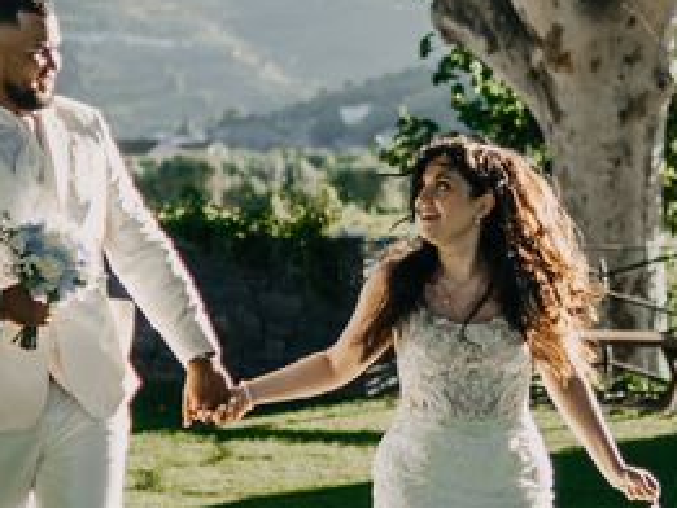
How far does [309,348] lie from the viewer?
18.6 m

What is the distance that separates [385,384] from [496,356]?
481 inches

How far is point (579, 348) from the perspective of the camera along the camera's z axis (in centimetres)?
626

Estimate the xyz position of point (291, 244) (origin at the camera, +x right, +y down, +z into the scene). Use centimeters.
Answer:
(-43, -8, 1868)

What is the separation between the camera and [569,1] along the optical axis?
1730 centimetres

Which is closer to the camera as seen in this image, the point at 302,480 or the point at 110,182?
the point at 110,182

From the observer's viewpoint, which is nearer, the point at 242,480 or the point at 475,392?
the point at 475,392

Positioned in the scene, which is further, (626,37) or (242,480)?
(626,37)

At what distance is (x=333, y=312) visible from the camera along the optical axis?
18.5 m

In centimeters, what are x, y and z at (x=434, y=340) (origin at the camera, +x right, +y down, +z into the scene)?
(29, 26, 608)

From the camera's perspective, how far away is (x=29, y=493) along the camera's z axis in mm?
6002

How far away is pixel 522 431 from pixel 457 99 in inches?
587

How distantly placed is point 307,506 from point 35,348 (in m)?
6.57

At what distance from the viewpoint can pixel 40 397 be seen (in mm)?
5874

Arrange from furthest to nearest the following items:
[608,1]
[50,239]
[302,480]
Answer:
1. [608,1]
2. [302,480]
3. [50,239]

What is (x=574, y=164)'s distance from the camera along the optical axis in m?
17.8

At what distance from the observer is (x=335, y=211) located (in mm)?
19026

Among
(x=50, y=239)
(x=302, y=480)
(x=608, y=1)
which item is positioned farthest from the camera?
(x=608, y=1)

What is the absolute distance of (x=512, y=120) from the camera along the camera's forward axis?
20955 mm

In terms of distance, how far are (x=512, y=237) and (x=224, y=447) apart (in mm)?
9363

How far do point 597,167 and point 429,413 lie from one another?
467 inches

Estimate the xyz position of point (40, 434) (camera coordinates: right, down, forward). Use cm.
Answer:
(-87, 53, 592)

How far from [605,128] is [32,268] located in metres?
12.5
